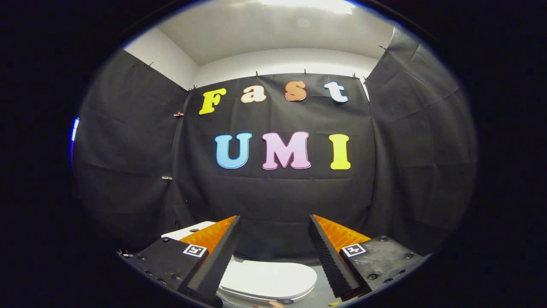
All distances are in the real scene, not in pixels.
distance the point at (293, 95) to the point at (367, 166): 91.1cm
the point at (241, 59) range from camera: 152.4cm
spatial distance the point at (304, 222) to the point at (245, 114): 108.6cm
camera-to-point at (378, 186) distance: 81.5cm
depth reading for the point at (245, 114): 109.3cm
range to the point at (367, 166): 89.7cm
